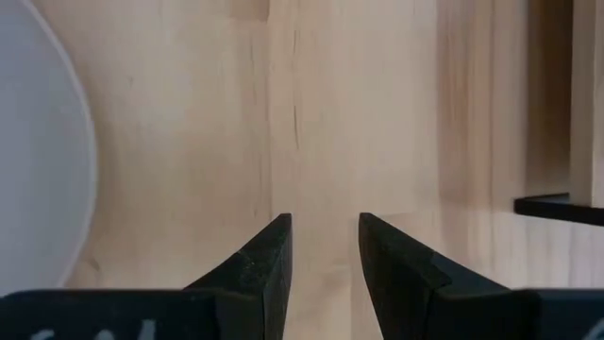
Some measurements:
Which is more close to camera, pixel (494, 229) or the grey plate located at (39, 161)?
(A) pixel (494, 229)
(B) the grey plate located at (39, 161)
(B)
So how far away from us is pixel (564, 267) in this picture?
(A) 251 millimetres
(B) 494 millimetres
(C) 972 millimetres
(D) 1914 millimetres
(A)
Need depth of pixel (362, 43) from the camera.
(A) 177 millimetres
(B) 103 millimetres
(A)
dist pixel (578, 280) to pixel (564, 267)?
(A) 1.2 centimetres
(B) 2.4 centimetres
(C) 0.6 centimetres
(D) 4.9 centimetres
(B)
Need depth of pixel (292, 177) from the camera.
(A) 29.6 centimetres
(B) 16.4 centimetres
(B)
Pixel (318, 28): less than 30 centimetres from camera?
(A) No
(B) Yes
(B)
